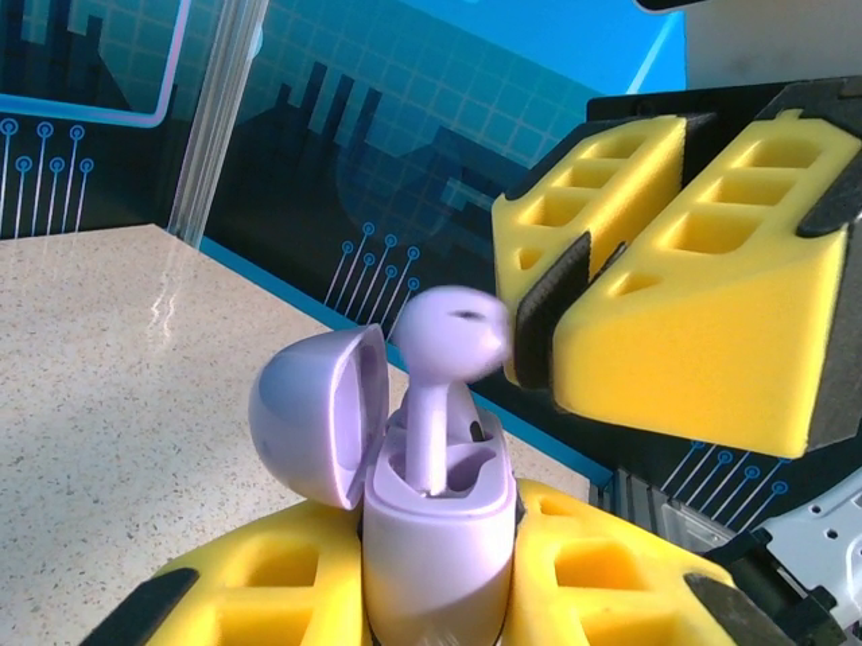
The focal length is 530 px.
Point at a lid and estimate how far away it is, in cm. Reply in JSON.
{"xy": [318, 407], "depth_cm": 6.4}
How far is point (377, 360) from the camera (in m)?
0.088
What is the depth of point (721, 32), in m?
0.122
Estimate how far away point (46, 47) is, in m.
0.523
